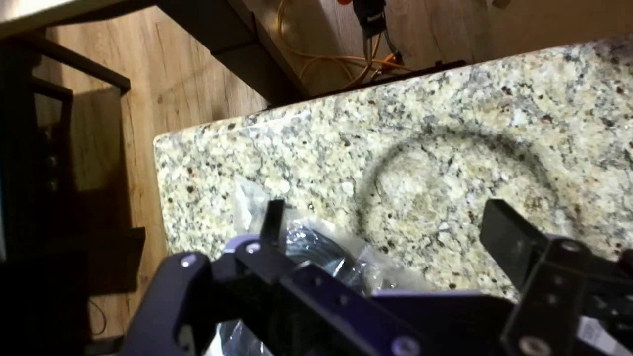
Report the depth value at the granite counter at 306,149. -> About 322 millimeters
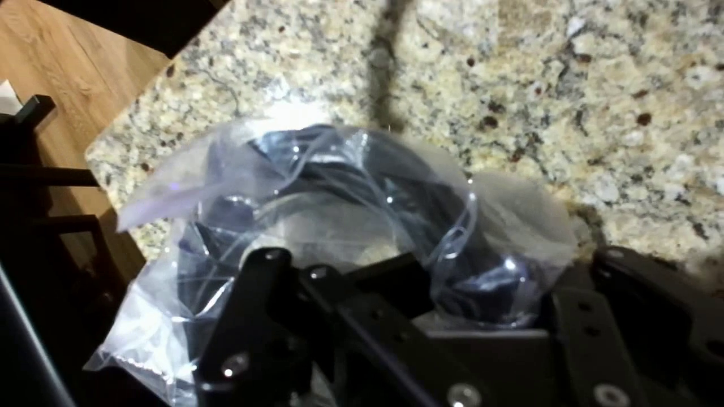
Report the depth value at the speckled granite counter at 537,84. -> About 179 millimeters
